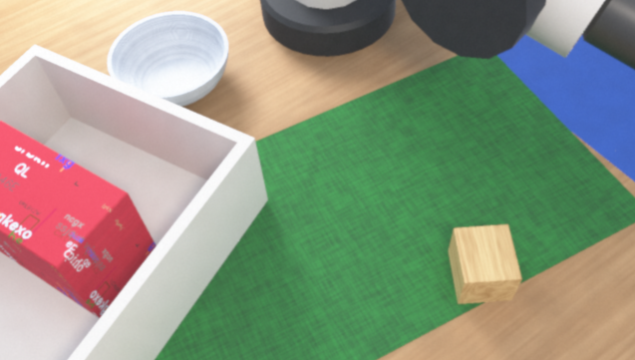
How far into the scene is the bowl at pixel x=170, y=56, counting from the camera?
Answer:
I'd say 57.7 cm.
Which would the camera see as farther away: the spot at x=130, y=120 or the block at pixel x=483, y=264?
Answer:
That would be the spot at x=130, y=120.
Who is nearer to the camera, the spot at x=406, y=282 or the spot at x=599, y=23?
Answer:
That's the spot at x=599, y=23.
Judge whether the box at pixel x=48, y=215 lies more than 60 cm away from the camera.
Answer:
no
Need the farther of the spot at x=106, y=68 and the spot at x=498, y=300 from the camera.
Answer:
The spot at x=106, y=68 lies farther out.
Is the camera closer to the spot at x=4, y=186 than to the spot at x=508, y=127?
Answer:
yes
